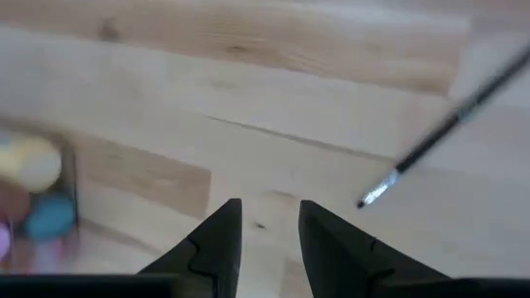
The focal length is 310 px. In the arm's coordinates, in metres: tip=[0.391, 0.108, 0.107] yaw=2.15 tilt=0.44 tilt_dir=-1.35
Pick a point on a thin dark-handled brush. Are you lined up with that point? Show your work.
Thin dark-handled brush: at (436, 134)
Where the gripper would land: (327, 153)
Offset right in the image ≈ 0.064 m
Offset up in the image ≈ 0.016 m
Image right, in the arm's axes = (cos(yaw), sin(yaw)) = (cos(2.15), sin(2.15)) = (-0.547, 0.837)
Image up, in the arm's axes = (-sin(yaw), cos(yaw)) = (-0.837, -0.547)
Move = offset right * image right + offset up * image up = 0.064 * (-0.547, 0.837) + 0.016 * (-0.837, -0.547) = (-0.048, 0.045) m
Target = tip + move = (0.391, 0.108) + (-0.048, 0.045) = (0.343, 0.153) m
Length of the move = sqrt((-0.048)^2 + 0.045^2) = 0.066 m
Lined up (within 0.02 m)? 0.066 >= 0.02, so no
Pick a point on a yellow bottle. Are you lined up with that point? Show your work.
Yellow bottle: at (7, 161)
Where the gripper would land: (327, 153)
Offset right in the image ≈ -0.269 m
Offset up in the image ≈ -0.019 m
Image right, in the arm's axes = (cos(yaw), sin(yaw)) = (cos(2.15), sin(2.15)) = (-0.547, 0.837)
Image up, in the arm's axes = (-sin(yaw), cos(yaw)) = (-0.837, -0.547)
Move = offset right * image right + offset up * image up = -0.269 * (-0.547, 0.837) + (-0.019) * (-0.837, -0.547) = (0.163, -0.215) m
Target = tip + move = (0.391, 0.108) + (0.163, -0.215) = (0.554, -0.107) m
Length of the move = sqrt(0.163^2 + (-0.215)^2) = 0.270 m
Lined up (within 0.02 m)? 0.270 >= 0.02, so no
